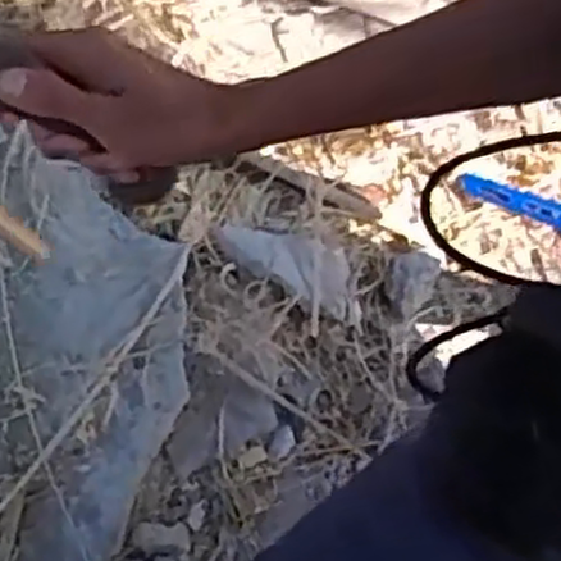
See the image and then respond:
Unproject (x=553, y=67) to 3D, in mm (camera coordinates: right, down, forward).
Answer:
(159, -124, 574)

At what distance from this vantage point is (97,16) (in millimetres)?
1140

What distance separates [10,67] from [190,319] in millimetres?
447

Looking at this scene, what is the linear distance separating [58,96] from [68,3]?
63.1 cm

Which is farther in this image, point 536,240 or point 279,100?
point 536,240

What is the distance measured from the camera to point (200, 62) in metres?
1.16

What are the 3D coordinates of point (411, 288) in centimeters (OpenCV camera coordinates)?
(13.5, 0.9, 100.5)

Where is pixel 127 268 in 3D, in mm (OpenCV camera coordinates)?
(-150, -12, 958)

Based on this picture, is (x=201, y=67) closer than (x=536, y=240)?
No

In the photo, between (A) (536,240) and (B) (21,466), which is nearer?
(B) (21,466)

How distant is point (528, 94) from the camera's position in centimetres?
58.4

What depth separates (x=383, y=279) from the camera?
1.00m

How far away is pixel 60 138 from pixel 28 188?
0.44 metres

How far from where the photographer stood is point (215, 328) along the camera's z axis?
0.94 m

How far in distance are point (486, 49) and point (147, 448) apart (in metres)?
0.50

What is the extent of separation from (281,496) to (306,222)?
28.7 centimetres

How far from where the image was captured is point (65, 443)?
90.3 centimetres

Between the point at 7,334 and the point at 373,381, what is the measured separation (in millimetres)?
365

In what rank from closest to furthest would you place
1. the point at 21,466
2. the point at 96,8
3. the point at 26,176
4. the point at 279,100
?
the point at 279,100
the point at 21,466
the point at 26,176
the point at 96,8

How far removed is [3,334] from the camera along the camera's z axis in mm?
949

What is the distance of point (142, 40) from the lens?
115.7 centimetres

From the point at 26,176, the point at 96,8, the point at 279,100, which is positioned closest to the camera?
the point at 279,100

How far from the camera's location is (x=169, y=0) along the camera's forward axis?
3.893 ft
